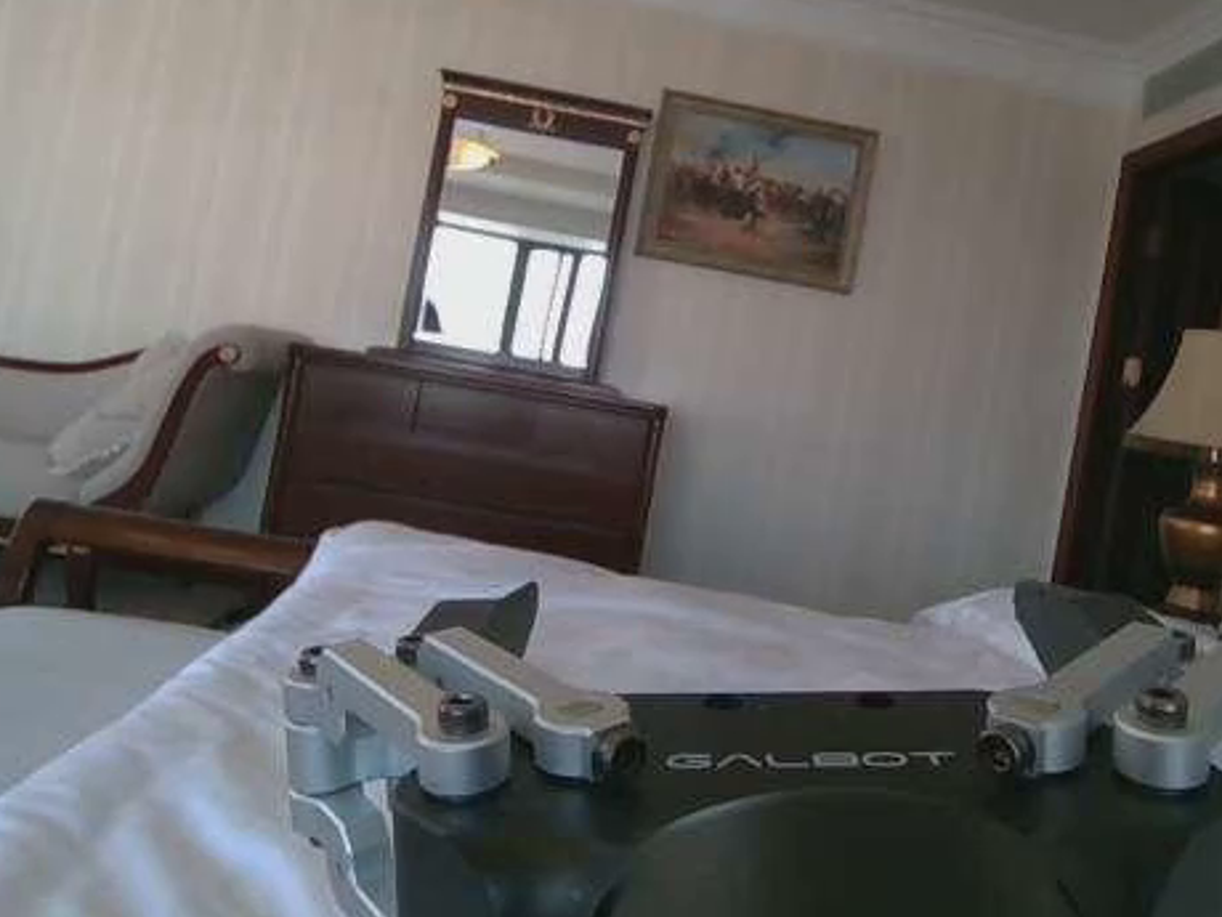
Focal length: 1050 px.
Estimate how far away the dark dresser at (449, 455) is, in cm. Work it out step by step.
Actual size ~ 112.2 cm
Edges: (279, 437), (652, 477)
Size in pixels = sqrt((652 - 279)**2 + (477 - 437)**2) = 375 px
Distance = focal length * actual size / size in pixels = 1050 * 112.2 / 375 = 314.2 cm
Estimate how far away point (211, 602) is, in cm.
322.2
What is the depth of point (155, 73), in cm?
352.7
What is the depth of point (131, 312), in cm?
351.5
